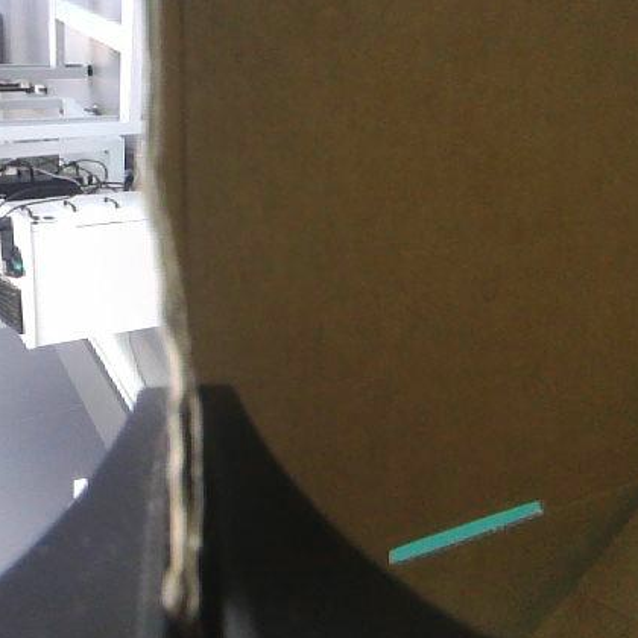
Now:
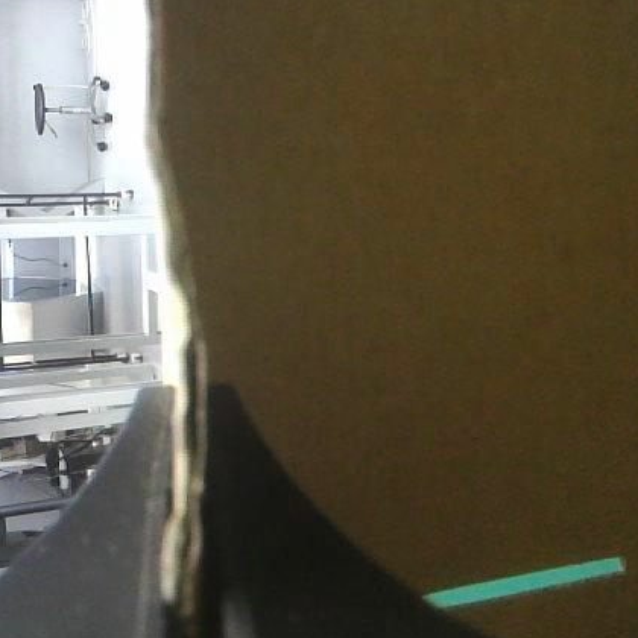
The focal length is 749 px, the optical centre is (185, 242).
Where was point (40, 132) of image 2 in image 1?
out of view
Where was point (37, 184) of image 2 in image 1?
out of view
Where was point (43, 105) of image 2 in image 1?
out of view
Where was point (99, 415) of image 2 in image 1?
[2, 148]
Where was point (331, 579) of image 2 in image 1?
on the gripper
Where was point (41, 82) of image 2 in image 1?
out of view
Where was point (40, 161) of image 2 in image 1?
out of view
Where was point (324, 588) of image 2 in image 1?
on the gripper
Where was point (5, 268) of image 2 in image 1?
out of view
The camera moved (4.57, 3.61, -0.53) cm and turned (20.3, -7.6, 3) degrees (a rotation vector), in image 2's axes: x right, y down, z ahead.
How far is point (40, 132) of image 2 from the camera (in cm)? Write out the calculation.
Match in image 1: out of view, so can't triangulate
Depth by eye: about 595.1 cm
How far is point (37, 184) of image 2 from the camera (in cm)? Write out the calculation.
Match in image 1: out of view, so can't triangulate
Depth by eye: about 597.0 cm
